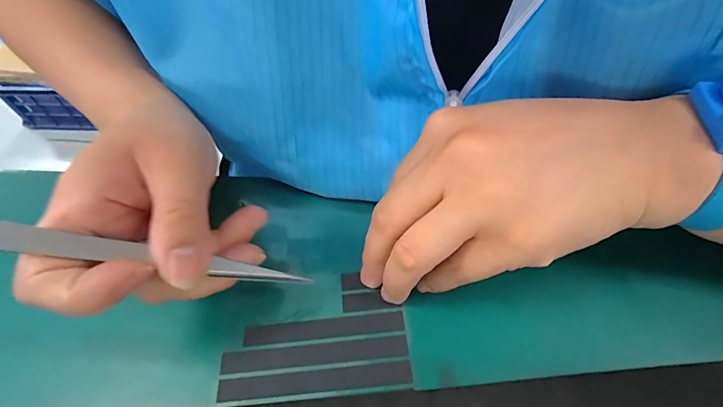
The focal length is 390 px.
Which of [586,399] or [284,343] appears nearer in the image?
[586,399]

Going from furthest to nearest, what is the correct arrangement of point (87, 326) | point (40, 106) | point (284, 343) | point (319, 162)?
1. point (40, 106)
2. point (87, 326)
3. point (319, 162)
4. point (284, 343)

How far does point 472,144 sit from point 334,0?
3.97 inches

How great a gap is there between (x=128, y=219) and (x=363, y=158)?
0.120m

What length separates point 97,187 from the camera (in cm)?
15.7

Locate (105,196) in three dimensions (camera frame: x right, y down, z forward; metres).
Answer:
(-0.104, -0.003, 0.158)

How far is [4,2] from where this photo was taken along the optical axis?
0.863 feet

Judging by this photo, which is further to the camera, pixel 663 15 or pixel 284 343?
pixel 284 343

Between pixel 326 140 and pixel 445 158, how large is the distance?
0.090 m

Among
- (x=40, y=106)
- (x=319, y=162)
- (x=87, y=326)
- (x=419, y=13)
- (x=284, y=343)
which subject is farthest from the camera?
(x=40, y=106)

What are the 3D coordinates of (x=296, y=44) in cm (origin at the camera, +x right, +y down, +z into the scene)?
(-3.4, -8.3, 20.4)

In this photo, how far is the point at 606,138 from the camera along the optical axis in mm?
153

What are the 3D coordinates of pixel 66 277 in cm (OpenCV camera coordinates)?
(-10.6, 2.7, 14.1)

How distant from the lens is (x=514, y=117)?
0.159 metres

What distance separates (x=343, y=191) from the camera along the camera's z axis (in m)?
0.235

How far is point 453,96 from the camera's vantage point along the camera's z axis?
0.186 m

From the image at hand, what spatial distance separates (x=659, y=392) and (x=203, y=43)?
0.267 metres

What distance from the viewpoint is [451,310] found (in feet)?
0.661

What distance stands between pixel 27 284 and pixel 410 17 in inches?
6.72

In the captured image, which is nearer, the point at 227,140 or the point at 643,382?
the point at 643,382

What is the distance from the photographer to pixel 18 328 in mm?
545

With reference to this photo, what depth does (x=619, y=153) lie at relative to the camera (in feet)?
0.495

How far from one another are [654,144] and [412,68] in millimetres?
100
